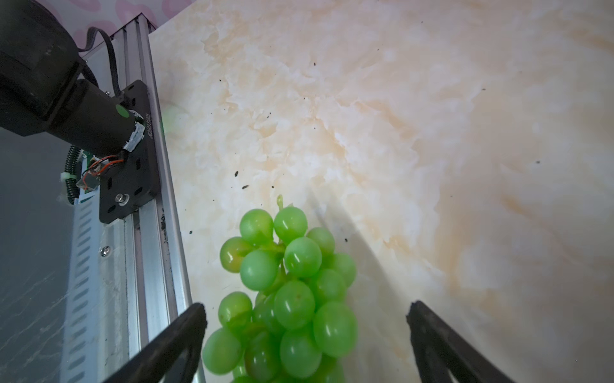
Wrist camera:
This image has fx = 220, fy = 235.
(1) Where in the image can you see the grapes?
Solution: (292, 298)
